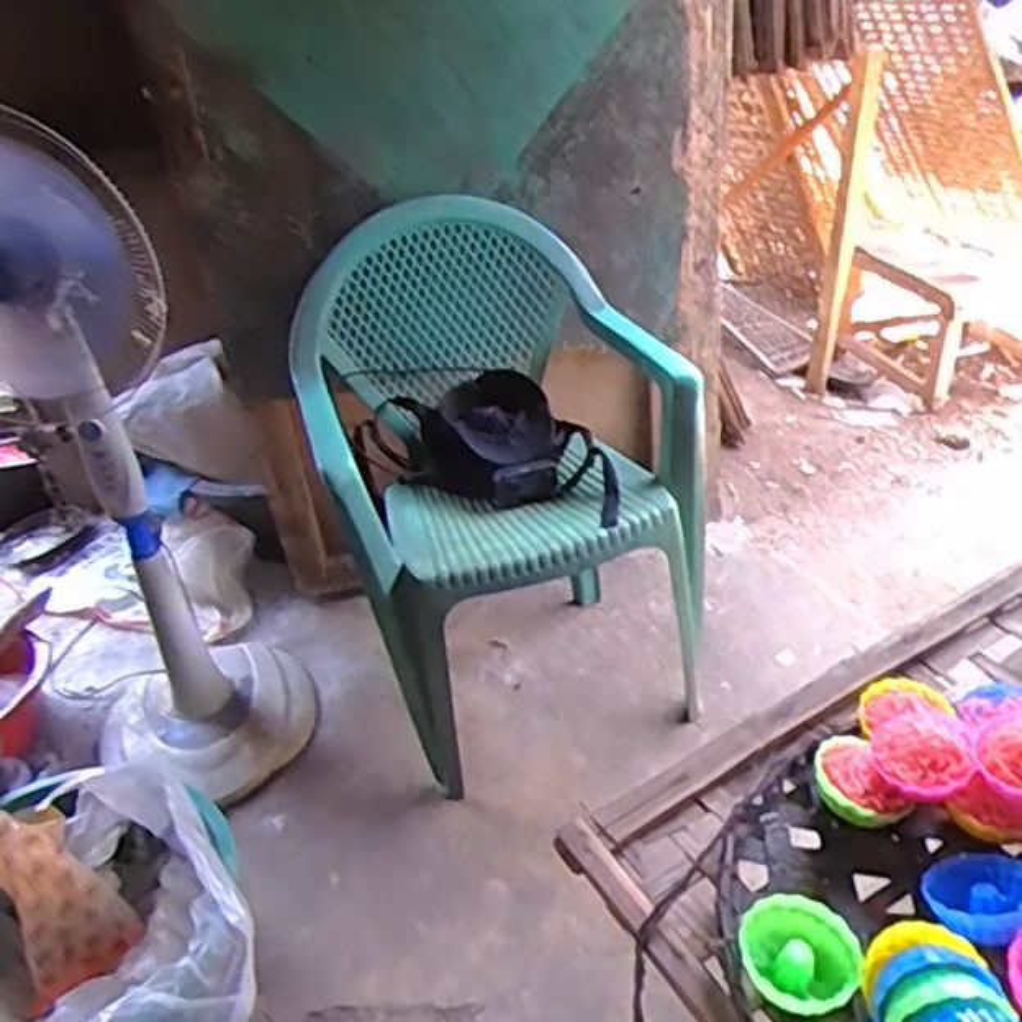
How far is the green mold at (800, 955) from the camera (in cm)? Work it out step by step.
Opposite edges: (740, 955), (863, 955)
True size: about 6.5 cm
Apparent size = 863 - 740 = 123 px
Focal length: about 920 px
Distance = focal length * true size / apparent size = 920 * 6.5 / 123 = 48.6 cm
